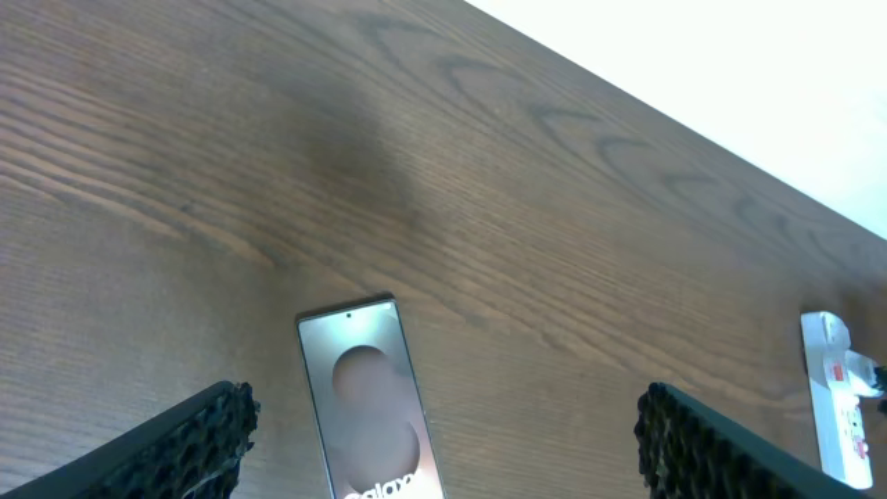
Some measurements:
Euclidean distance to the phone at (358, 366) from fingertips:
24.4 cm.
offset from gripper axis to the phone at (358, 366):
6.4 cm to the left / 14.7 cm down.
